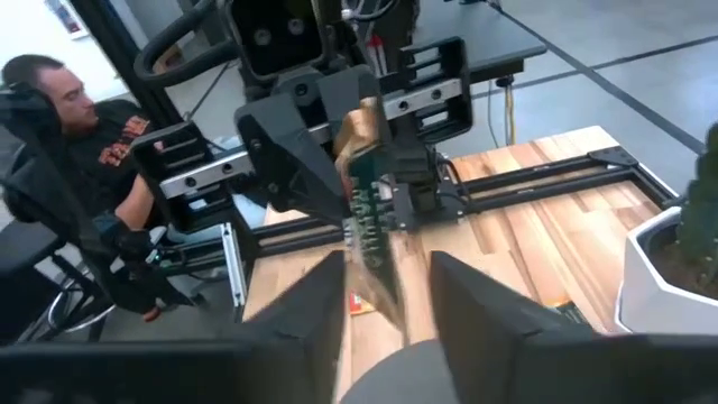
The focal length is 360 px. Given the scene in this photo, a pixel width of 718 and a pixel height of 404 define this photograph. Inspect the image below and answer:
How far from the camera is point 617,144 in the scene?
2.300ft

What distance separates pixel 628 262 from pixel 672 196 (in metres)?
0.260

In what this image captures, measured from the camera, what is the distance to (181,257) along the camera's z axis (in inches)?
30.51

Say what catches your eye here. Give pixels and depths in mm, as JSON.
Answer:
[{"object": "held packet", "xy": [370, 219], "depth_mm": 121}]

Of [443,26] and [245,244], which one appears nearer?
[245,244]

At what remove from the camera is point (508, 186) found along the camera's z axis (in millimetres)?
705

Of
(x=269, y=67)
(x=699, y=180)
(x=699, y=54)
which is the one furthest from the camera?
(x=699, y=54)

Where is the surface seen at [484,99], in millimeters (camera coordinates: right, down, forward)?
(865, -709, 2445)

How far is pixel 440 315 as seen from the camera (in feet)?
0.314

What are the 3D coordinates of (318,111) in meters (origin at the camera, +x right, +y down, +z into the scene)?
(-0.020, -0.050, 0.195)

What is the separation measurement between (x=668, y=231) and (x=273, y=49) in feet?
1.521

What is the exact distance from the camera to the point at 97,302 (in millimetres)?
1827

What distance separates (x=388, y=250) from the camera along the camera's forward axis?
0.120 m

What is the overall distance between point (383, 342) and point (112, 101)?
4.450 ft

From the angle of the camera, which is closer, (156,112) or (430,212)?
(156,112)

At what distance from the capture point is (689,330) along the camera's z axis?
367 mm

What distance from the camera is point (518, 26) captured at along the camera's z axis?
929 millimetres

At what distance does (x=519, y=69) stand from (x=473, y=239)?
480 mm
